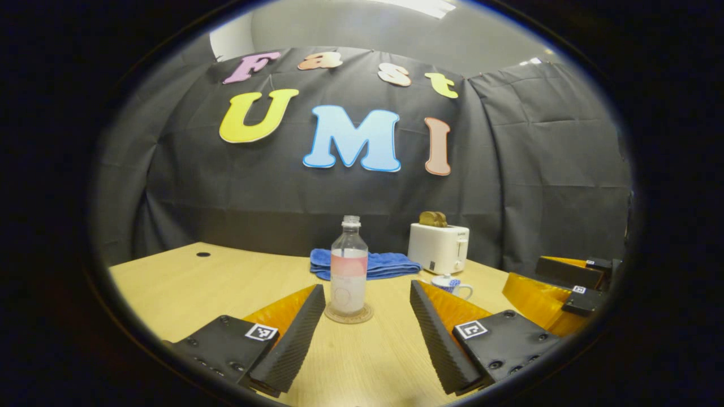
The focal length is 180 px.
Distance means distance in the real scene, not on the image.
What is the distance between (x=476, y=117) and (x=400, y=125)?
559 mm

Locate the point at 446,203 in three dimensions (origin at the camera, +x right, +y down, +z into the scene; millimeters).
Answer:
(377, -24, 744)

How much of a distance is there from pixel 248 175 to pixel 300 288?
1.707 ft

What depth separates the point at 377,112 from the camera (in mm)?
693

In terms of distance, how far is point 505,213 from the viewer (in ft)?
2.301

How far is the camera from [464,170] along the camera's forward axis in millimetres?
764

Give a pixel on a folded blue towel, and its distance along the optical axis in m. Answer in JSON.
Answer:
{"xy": [388, 265], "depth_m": 0.544}

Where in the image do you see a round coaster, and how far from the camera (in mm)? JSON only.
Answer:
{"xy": [349, 314], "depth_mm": 279}

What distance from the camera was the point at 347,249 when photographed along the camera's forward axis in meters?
0.283

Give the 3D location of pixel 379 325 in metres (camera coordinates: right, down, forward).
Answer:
(0.031, 0.238, 0.258)

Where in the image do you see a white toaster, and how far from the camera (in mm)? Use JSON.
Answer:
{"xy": [439, 247], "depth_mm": 529}

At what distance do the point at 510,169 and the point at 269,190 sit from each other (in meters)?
1.141

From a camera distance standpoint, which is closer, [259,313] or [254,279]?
[259,313]

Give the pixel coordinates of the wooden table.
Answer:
[181, 282]

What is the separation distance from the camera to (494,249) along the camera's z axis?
0.722m

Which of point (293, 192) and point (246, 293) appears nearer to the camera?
point (246, 293)

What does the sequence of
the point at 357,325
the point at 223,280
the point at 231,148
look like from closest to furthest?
the point at 357,325 → the point at 223,280 → the point at 231,148

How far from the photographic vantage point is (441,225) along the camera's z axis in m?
0.586

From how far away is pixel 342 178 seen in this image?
0.659m

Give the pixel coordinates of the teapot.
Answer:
(451, 284)

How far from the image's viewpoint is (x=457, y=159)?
762mm

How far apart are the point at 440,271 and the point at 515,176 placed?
0.701 metres
